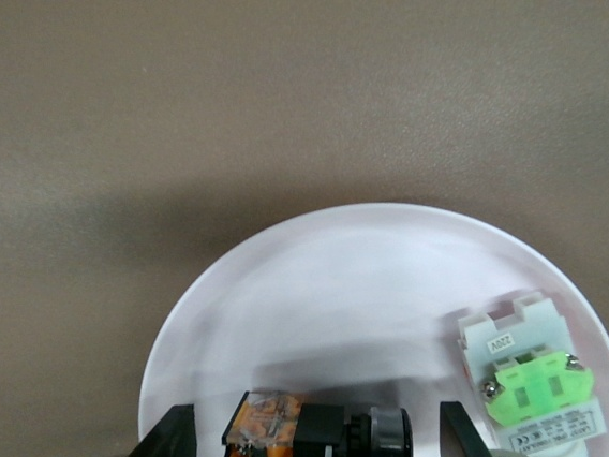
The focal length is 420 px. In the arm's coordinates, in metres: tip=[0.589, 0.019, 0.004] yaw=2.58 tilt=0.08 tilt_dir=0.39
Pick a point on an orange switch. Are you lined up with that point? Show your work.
Orange switch: at (310, 455)
Where the gripper would land: (316, 410)
Gap right in the picture: about -0.001 m
Gap up in the picture: about -0.003 m
Picture right, in the arm's axes = (cos(yaw), sin(yaw)) = (cos(2.58), sin(2.58)) = (-0.846, 0.533)
Picture up, in the arm's axes = (-sin(yaw), cos(yaw)) = (-0.533, -0.846)
Move = gap right * picture right + gap up * picture up = -0.001 * (-0.846, 0.533) + (-0.003) * (-0.533, -0.846) = (0.002, 0.002) m
Target = tip + move = (0.589, 0.019) + (0.002, 0.002) = (0.591, 0.021) m
Length of the move = sqrt(0.002^2 + 0.002^2) = 0.003 m
Lined up (within 0.02 m)? 0.003 < 0.02, so yes
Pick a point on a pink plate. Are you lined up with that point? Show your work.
Pink plate: at (353, 268)
Where the gripper would land: (316, 410)
Gap right in the picture: about 0.014 m
Gap up in the picture: about 0.056 m
Picture right, in the arm's axes = (cos(yaw), sin(yaw)) = (cos(2.58), sin(2.58)) = (-0.846, 0.533)
Picture up, in the arm's axes = (-sin(yaw), cos(yaw)) = (-0.533, -0.846)
Move = gap right * picture right + gap up * picture up = 0.014 * (-0.846, 0.533) + 0.056 * (-0.533, -0.846) = (-0.042, -0.040) m
Target = tip + move = (0.589, 0.019) + (-0.042, -0.040) = (0.547, -0.021) m
Length of the move = sqrt((-0.042)^2 + (-0.040)^2) = 0.058 m
Lined up (within 0.02 m)? 0.058 >= 0.02, so no
